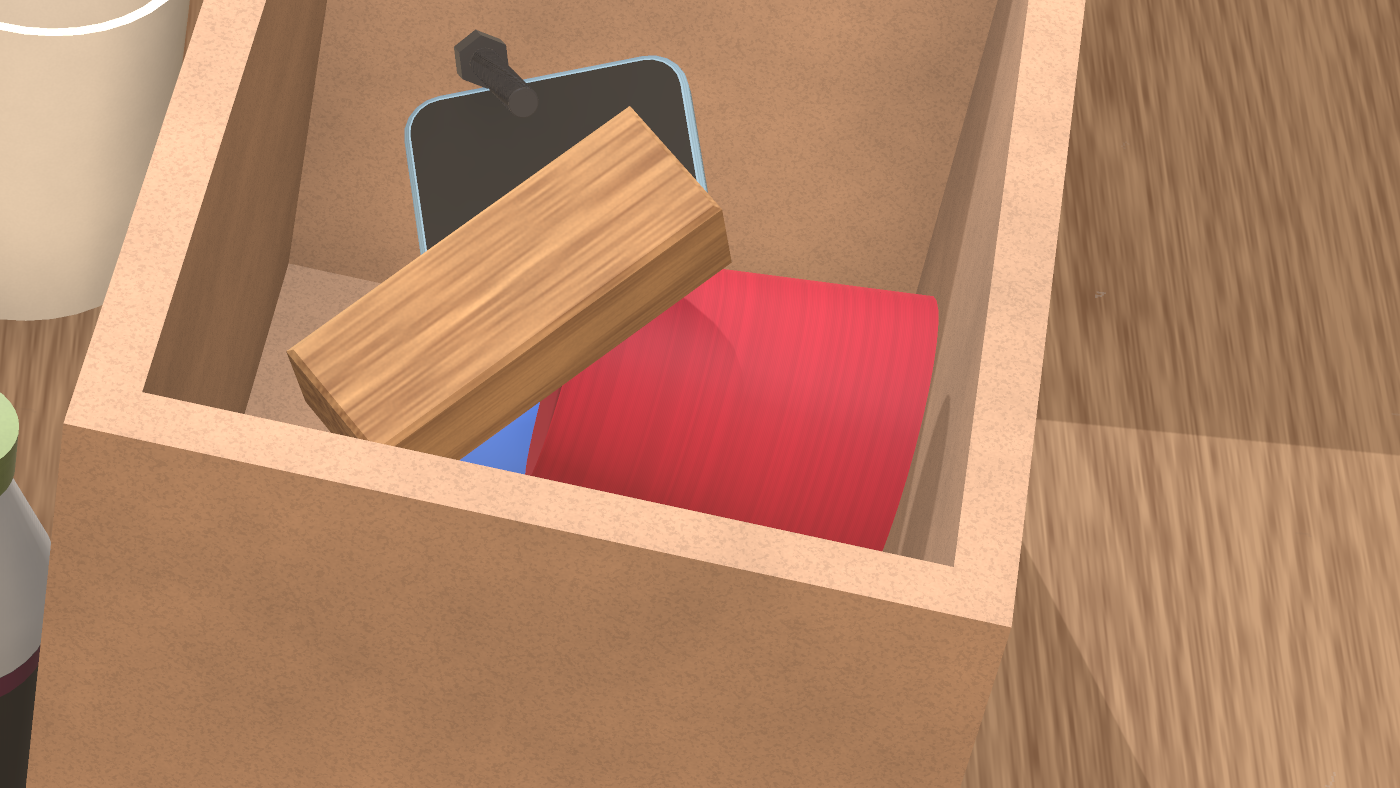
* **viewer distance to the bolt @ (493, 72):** 119 centimetres.
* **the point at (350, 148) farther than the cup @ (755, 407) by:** 22 centimetres.
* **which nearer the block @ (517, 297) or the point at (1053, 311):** The block @ (517, 297).
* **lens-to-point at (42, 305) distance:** 129 centimetres.
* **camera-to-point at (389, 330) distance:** 105 centimetres.
